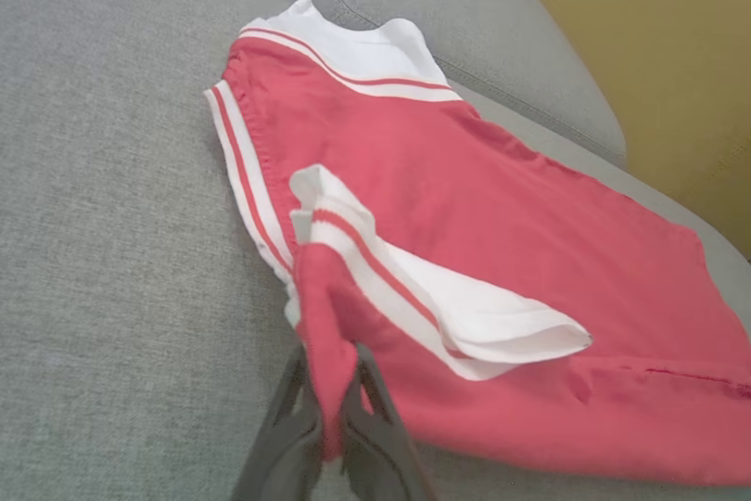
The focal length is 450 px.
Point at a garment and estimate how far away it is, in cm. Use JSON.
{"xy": [460, 256], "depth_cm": 23.0}
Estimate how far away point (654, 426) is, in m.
0.224
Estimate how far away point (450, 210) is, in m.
0.245
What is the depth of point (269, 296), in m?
0.171
